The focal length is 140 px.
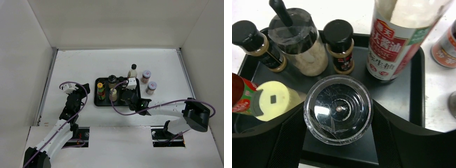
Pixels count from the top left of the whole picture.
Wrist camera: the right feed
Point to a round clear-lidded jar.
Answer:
(336, 101)

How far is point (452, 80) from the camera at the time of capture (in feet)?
0.845

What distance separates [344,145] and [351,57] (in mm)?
146

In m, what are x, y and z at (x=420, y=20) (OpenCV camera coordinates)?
(0.063, -0.052, 0.116)

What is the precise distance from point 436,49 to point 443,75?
1.97 inches

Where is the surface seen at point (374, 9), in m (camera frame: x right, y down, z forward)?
(0.030, -0.074, 0.140)

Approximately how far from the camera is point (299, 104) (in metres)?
0.129

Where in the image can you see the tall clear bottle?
(395,40)

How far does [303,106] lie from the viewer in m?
0.127

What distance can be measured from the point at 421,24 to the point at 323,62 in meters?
0.175

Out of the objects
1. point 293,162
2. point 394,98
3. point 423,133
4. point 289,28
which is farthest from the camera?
point 394,98

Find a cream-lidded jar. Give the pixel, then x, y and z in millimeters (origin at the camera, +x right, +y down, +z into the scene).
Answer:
(272, 99), at (-79, 17, 156)

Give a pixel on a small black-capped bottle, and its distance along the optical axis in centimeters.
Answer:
[249,34], 19.7 centimeters

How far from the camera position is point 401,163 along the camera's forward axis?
0.223ft

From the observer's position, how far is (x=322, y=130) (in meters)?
0.111

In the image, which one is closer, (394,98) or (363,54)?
(394,98)

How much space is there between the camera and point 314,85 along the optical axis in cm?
12.4

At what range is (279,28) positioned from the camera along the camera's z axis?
18.7 cm

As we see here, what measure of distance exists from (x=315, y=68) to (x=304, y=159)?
0.492 feet

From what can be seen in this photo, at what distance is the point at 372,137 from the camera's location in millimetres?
236

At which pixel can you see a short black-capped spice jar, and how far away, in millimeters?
(339, 41), 180 millimeters

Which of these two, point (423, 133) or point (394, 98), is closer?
point (423, 133)
